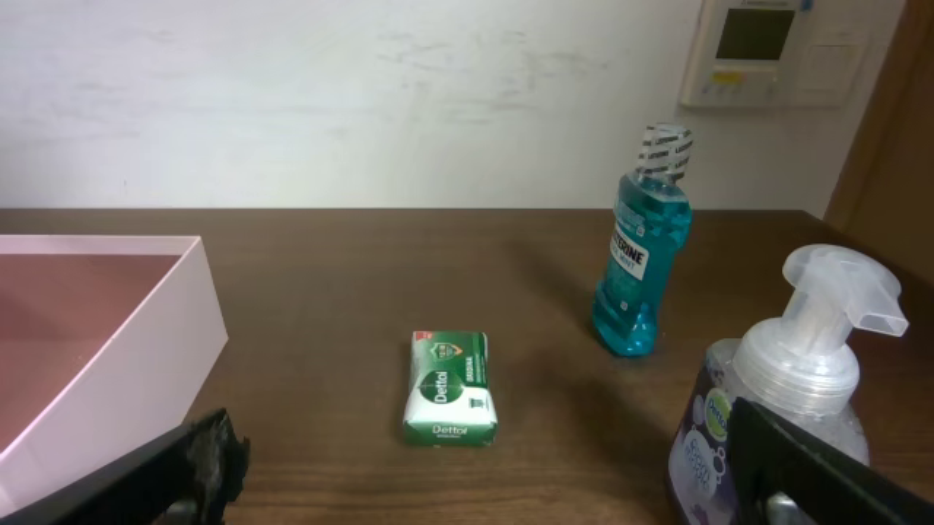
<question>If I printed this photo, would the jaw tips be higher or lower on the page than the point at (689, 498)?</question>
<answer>In the photo, the jaw tips appear higher than the point at (689, 498).</answer>
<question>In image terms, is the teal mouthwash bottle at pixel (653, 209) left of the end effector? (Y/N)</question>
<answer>N</answer>
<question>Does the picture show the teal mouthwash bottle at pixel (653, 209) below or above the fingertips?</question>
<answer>The teal mouthwash bottle at pixel (653, 209) appears above the fingertips in the picture.</answer>
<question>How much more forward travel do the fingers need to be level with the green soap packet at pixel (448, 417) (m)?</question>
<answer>Approx. 0.15m.</answer>
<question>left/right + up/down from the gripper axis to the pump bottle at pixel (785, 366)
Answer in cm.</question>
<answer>The sideways and vertical offset from the gripper's axis to the pump bottle at pixel (785, 366) is 13cm to the right and 5cm down.</answer>
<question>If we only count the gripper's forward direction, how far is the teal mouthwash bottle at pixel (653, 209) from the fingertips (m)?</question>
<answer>Still 0.24m.</answer>
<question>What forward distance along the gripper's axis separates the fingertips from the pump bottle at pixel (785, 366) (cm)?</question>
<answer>About 9cm, forward only.</answer>
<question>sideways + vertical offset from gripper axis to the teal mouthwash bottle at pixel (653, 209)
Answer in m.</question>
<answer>Go 0.13m to the right and 0.03m down.</answer>
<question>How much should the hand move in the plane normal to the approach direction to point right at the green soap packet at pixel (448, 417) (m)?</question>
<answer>It's 0.01m to the left and 0.13m down in the gripper's frame.</answer>
